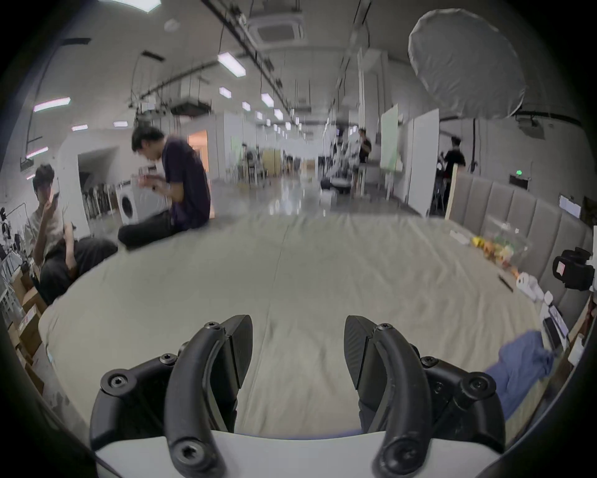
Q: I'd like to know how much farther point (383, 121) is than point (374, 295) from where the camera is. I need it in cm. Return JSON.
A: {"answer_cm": 305.2}
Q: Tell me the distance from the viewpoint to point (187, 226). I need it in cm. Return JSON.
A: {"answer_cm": 79.0}
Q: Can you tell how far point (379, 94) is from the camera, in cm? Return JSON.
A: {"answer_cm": 406.5}
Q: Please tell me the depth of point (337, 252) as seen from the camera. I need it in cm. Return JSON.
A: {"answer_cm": 59.0}
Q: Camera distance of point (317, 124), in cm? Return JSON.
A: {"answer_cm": 588.3}
